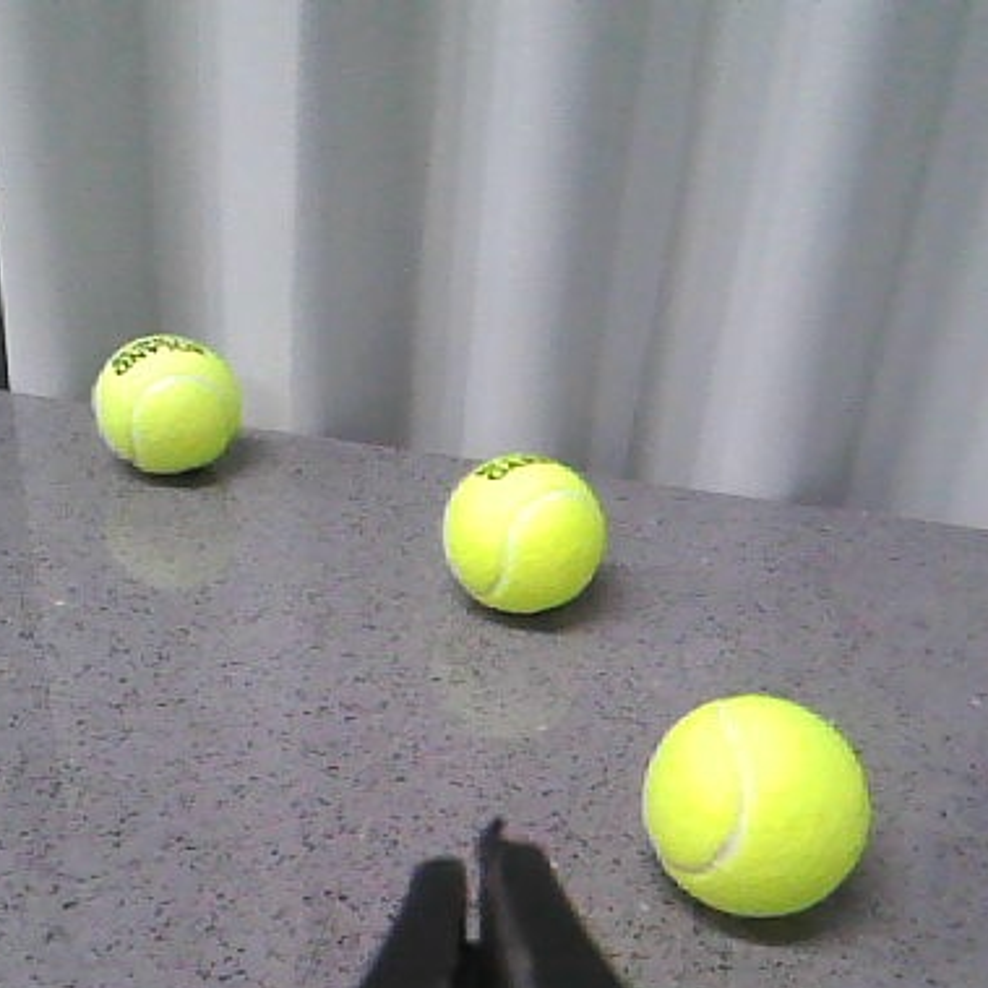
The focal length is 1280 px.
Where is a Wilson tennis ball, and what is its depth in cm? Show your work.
Location: (162, 397)
Endpoints: (116, 353), (217, 454)
Size in the image = sqrt((217 - 116)^2 + (454 - 353)^2) = 143 px
Real size: about 6.6 cm
Distance from the camera = focal length * real size / size in the image = 1280 * 6.6 / 143 = 59.1 cm
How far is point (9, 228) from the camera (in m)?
0.676
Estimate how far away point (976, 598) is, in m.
0.592
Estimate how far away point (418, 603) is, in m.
0.549
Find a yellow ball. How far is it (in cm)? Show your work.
Location: (754, 801)
Endpoints: (645, 805), (869, 805)
Size in the image = 869 - 645 = 224 px
Real size: about 6.6 cm
Distance from the camera = focal length * real size / size in the image = 1280 * 6.6 / 224 = 37.7 cm
